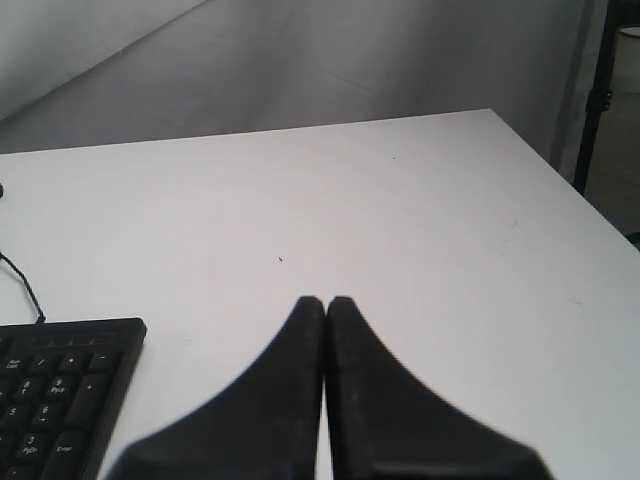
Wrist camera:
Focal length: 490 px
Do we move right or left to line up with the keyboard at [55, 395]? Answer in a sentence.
To bring the tool in line with the keyboard at [55, 395], nudge it left.
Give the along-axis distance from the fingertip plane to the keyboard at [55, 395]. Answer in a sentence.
The remaining forward travel before the fingers are even with the keyboard at [55, 395] is 14.1 cm.
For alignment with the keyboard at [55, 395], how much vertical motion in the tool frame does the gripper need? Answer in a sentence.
From the hand camera's perspective, the keyboard at [55, 395] is offset from the gripper centerline by 12.6 cm down.
